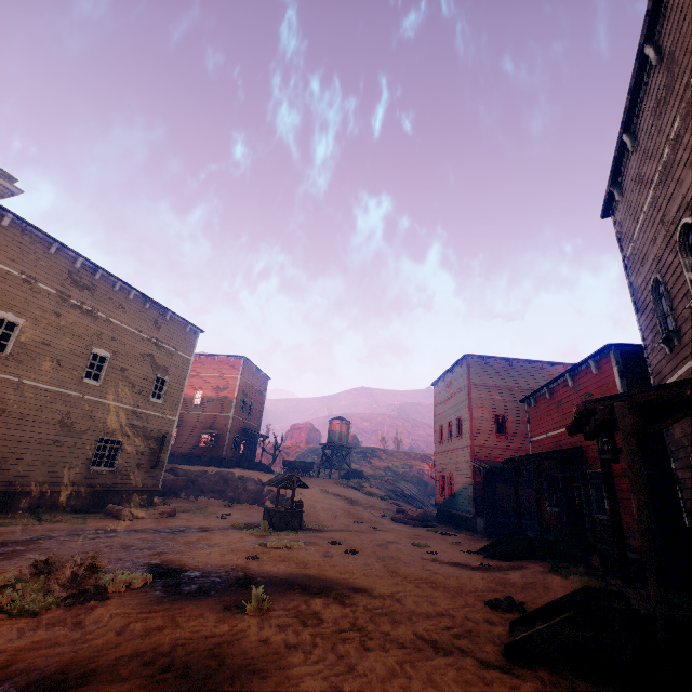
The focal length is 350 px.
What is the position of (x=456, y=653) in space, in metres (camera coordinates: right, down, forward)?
(1.65, 4.57, 5.14)

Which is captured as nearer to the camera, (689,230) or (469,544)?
(689,230)

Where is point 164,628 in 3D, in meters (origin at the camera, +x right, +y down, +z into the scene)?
(-2.70, 4.21, 5.16)

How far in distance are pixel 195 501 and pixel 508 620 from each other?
22781mm

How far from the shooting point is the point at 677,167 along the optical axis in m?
6.71

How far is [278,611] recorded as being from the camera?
20.0 ft

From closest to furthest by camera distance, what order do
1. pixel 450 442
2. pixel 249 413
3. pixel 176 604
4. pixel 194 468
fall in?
pixel 176 604 → pixel 450 442 → pixel 194 468 → pixel 249 413

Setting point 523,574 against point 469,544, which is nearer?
point 523,574

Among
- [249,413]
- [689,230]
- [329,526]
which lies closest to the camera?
[689,230]

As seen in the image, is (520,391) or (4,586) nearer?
(4,586)

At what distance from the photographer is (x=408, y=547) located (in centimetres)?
1341

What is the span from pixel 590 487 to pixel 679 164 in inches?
412

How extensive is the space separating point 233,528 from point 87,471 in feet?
25.5

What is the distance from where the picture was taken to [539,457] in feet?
42.7

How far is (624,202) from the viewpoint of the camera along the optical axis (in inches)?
390

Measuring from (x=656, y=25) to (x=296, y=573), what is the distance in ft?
46.6

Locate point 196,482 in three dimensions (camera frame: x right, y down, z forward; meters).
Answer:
(-11.28, 10.30, 26.06)

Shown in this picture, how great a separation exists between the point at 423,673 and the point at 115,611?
482cm

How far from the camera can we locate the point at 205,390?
35.5 metres

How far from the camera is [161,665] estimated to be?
424 centimetres

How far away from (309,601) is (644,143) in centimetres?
1249

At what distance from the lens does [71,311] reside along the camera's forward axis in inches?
629

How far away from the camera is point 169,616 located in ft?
18.2
